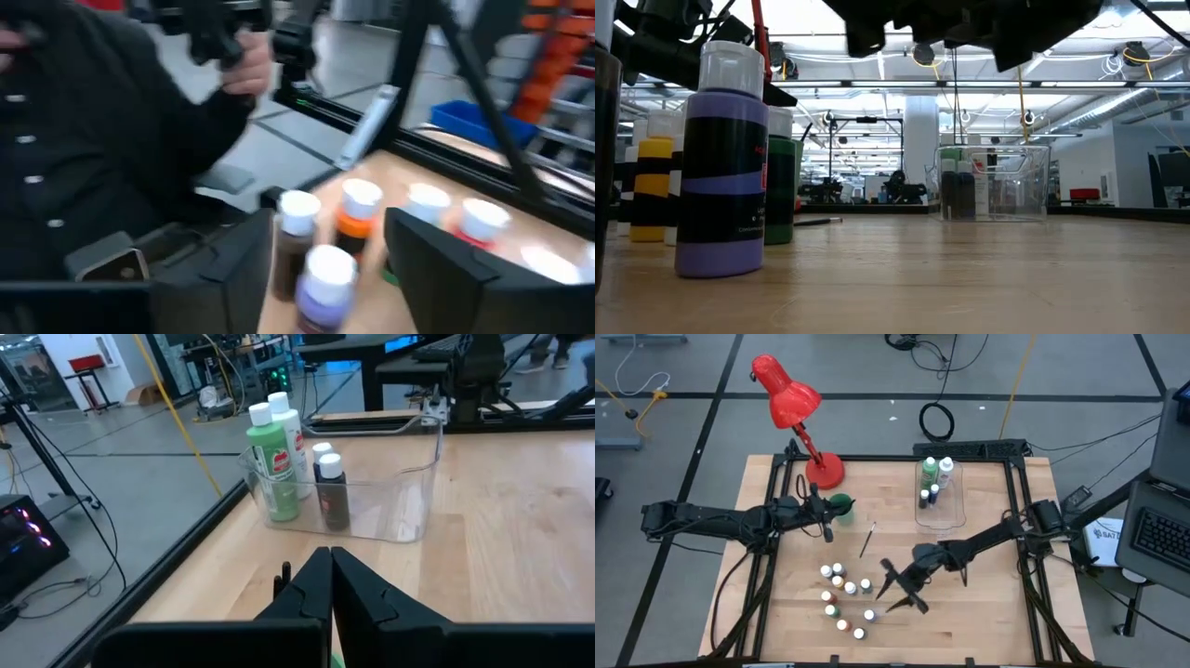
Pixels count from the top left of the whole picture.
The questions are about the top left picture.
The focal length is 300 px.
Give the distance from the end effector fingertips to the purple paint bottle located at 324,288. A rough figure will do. 78mm.
